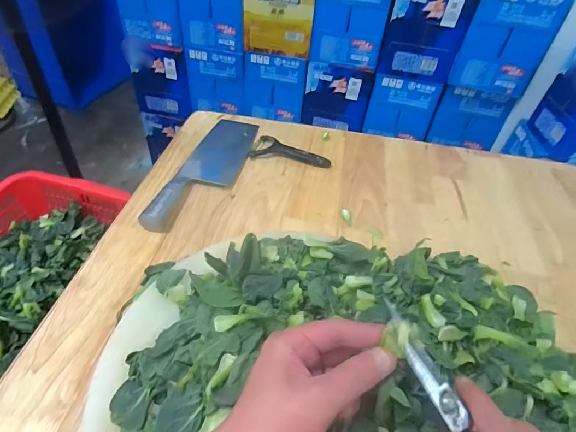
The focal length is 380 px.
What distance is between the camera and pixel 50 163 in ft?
6.31

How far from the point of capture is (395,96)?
1303mm

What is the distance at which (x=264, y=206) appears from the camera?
22.80 inches

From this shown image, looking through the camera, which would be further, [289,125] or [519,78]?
[519,78]

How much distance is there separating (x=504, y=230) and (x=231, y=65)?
108.1cm

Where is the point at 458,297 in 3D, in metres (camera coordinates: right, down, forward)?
(0.169, 0.081, 0.375)

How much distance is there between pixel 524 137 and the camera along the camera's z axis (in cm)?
117.9

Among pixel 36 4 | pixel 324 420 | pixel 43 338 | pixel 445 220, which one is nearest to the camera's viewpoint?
pixel 324 420

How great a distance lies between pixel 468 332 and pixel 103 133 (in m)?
2.05

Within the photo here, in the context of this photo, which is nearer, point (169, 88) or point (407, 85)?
point (407, 85)

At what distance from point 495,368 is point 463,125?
3.819 ft

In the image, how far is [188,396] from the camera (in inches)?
12.33

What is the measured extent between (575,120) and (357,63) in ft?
2.10

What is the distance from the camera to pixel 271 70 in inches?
52.23

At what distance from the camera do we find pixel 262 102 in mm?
1419

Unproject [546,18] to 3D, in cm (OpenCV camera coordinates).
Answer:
(70.8, -54.0, 103.0)

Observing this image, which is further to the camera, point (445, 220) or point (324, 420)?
point (445, 220)

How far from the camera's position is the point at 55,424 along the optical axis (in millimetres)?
349

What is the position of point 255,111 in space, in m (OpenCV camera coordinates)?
(-0.125, -0.405, 1.443)

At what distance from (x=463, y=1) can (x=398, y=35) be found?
0.19 metres

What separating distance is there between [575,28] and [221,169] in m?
1.31

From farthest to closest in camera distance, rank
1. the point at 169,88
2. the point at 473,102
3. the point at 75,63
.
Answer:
1. the point at 75,63
2. the point at 169,88
3. the point at 473,102

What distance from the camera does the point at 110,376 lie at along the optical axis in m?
0.34
